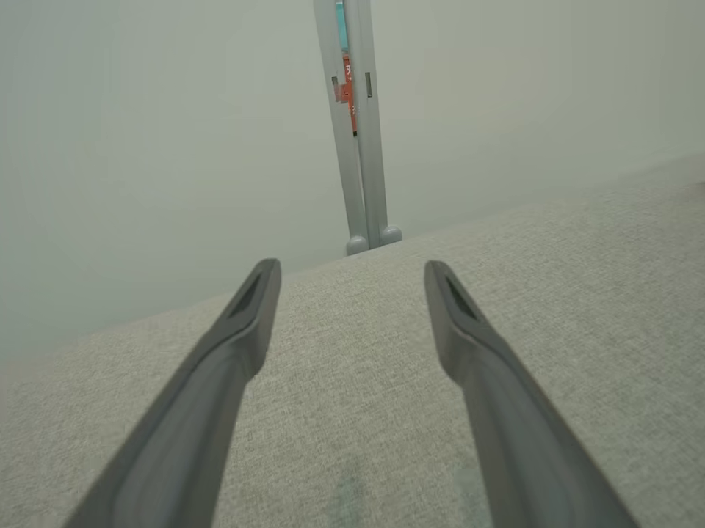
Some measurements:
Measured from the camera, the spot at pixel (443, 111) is 59.5 cm away.
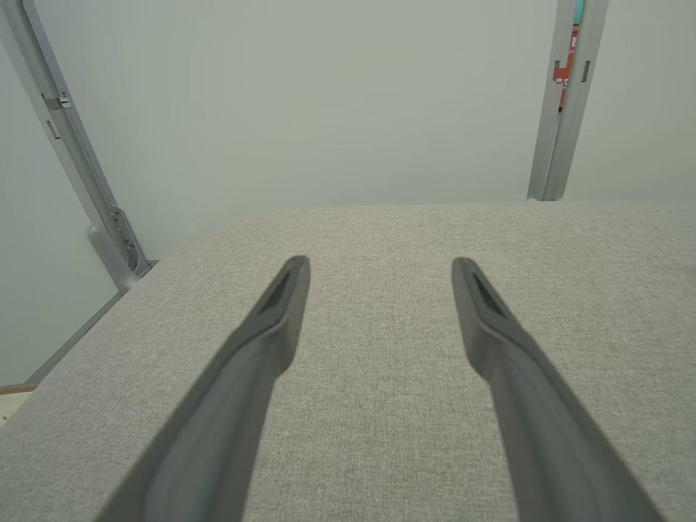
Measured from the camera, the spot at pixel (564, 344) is 23.4 cm away.
